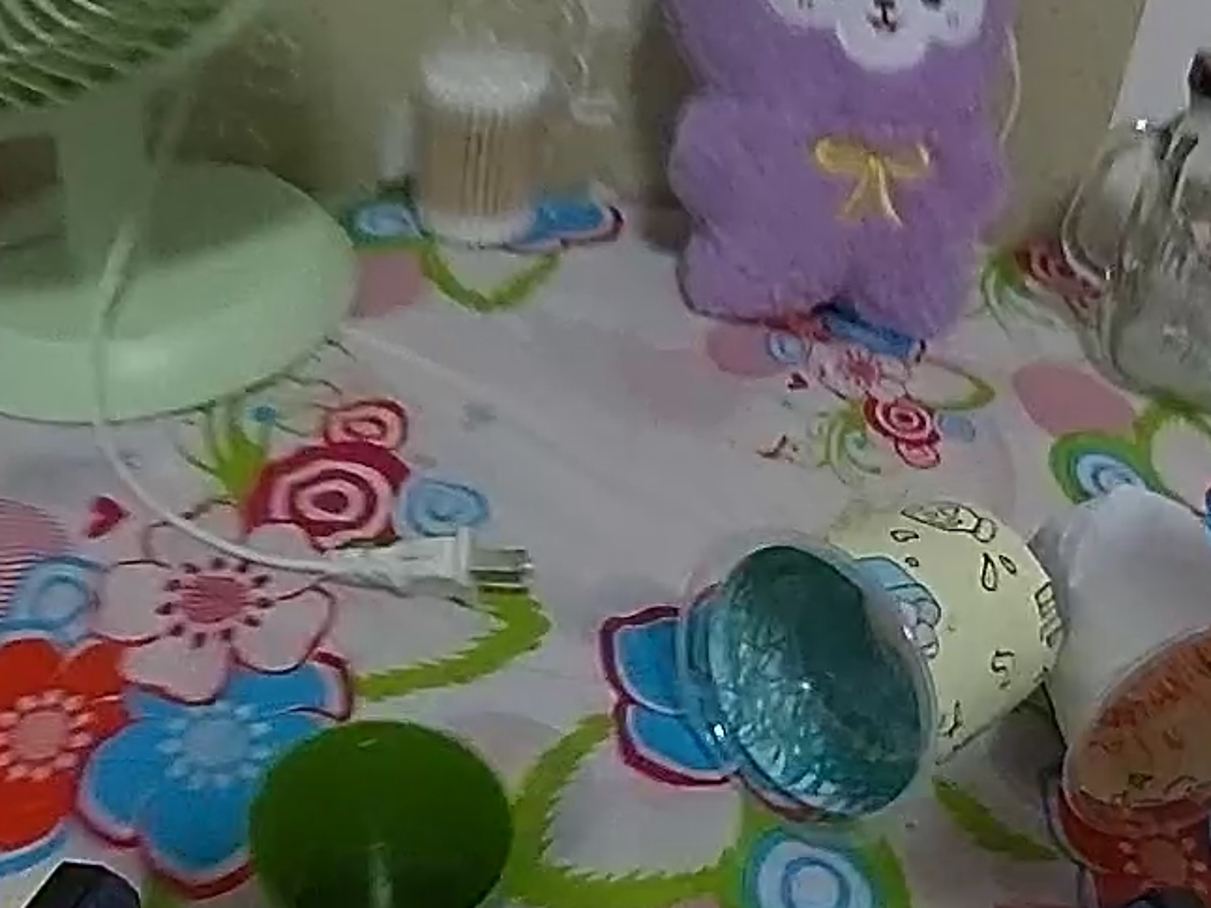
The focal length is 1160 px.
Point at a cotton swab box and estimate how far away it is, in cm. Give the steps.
Location: (480, 139)
Opposite edges: (414, 139), (543, 153)
Size in the image = √((543 - 414)² + (153 - 139)²) = 130 px
Real size ≈ 5.4 cm
Distance = focal length · real size / size in the image = 1160 · 5.4 / 130 = 48.2 cm
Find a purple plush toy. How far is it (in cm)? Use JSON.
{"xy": [842, 64], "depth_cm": 39.1}
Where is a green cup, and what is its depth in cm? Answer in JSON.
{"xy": [387, 865], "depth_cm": 24.9}
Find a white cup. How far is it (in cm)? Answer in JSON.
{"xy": [1161, 655], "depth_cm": 25.5}
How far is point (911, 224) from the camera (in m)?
0.419
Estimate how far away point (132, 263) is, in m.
0.394
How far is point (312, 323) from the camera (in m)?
0.408
